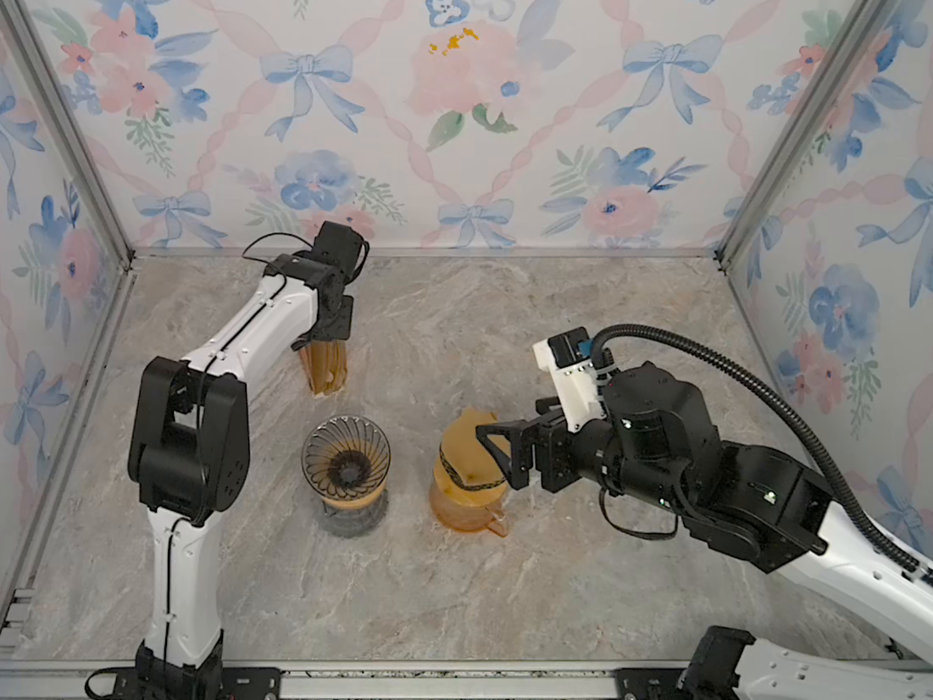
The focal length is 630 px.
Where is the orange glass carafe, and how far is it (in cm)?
(472, 518), 90.0 cm
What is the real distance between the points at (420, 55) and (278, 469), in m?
0.674
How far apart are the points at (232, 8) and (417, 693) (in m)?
0.963
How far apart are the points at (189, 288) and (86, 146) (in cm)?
29.9
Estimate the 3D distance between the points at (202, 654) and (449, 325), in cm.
66.4
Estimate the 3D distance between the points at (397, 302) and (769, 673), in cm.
76.2
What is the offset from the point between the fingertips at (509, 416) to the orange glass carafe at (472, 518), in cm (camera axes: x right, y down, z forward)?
-1.3, 17.7, 20.9
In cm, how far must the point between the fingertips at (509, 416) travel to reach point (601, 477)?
13.9
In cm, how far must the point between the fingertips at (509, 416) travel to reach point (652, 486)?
18.9
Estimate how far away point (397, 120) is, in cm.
107.4
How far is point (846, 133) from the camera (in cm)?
97.7
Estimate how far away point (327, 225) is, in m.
0.811
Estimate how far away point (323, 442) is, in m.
0.809
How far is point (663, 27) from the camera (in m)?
0.955
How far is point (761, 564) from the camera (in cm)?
48.5
